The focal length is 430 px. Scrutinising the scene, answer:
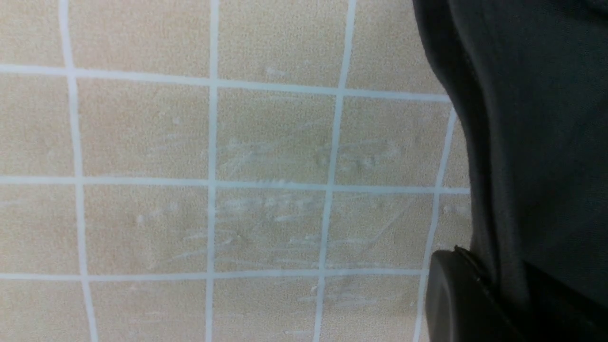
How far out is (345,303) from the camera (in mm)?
203

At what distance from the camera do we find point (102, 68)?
154 millimetres

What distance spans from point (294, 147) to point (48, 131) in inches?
3.61

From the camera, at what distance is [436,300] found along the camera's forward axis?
11.1 cm

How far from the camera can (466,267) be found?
10.3 centimetres

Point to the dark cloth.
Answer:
[532,142]

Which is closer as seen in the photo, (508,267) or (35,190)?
(508,267)

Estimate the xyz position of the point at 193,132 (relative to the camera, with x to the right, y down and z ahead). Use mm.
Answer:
(-43, -17, 166)

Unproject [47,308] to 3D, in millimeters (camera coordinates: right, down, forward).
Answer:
(-108, 56, 181)

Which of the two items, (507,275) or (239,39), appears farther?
(239,39)

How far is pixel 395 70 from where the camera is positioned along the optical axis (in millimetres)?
171

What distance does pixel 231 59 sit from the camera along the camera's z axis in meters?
0.160

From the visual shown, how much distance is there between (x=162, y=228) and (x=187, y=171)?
0.089 ft

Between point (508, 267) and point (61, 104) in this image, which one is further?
point (61, 104)

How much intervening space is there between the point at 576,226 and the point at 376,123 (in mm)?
99

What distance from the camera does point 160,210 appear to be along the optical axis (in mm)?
175

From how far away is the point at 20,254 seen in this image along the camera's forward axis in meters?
0.171

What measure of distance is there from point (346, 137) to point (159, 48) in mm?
79
